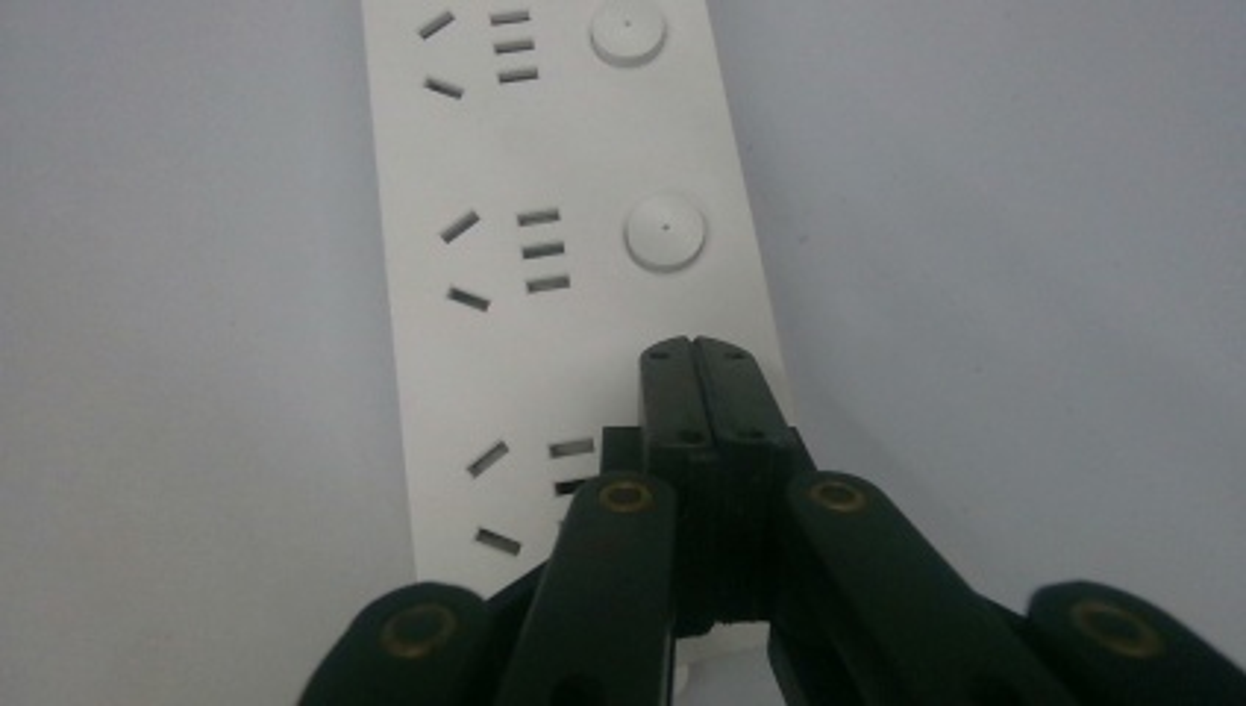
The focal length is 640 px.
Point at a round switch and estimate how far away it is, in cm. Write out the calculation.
Pixel: (665, 230)
Opposite edges: (627, 235), (703, 235)
Size in the image = 703 − 627 = 76 px
Physical size ≈ 1.3 cm
Depth = focal length × physical size / size in the image = 640 × 1.3 / 76 = 10.9 cm
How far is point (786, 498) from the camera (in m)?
0.069
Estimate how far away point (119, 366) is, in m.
0.139
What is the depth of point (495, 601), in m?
0.064
